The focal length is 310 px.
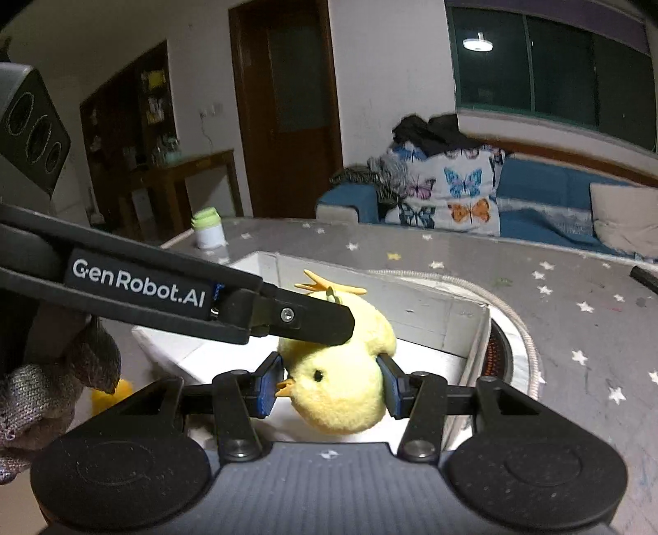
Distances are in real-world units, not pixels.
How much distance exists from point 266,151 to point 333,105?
78.8 centimetres

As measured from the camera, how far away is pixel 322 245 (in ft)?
1.878

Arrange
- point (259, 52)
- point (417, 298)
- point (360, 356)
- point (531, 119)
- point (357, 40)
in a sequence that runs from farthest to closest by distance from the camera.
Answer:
point (259, 52)
point (531, 119)
point (357, 40)
point (417, 298)
point (360, 356)

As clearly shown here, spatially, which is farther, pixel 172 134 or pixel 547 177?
pixel 172 134

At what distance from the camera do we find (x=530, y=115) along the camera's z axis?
179.3 cm

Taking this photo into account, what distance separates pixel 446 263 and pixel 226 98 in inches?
96.45

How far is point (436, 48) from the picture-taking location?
1403mm

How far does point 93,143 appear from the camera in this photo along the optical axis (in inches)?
120.55

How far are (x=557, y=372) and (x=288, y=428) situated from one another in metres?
0.273

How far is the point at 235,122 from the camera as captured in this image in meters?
2.189

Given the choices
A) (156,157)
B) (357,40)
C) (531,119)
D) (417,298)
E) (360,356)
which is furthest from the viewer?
(156,157)

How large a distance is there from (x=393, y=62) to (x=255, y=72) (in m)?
1.154

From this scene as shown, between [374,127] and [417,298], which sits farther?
[374,127]

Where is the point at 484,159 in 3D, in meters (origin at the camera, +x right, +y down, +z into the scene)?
(0.827, -0.665, 1.368)

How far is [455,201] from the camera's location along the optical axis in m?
1.440

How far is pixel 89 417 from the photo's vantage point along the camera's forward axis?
9.39 inches

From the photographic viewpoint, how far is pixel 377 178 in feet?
4.929

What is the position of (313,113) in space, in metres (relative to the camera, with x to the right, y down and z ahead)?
(-0.114, -1.340, 2.120)

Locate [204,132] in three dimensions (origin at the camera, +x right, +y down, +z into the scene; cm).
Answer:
(-110.4, -136.7, 233.3)

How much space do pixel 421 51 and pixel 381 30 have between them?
0.990 ft

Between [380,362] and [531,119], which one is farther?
[531,119]

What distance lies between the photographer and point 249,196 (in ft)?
8.060

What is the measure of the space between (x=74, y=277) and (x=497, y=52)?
9.357 feet
